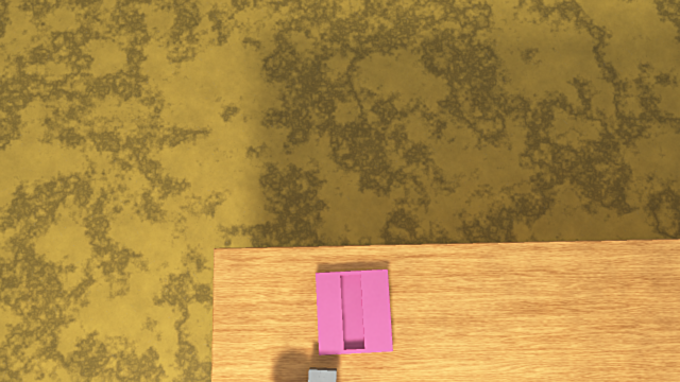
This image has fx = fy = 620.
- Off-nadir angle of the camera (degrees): 11
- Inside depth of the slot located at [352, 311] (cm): 1.5
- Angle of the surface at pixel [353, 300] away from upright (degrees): 90
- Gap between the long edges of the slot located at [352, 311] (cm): 3.6
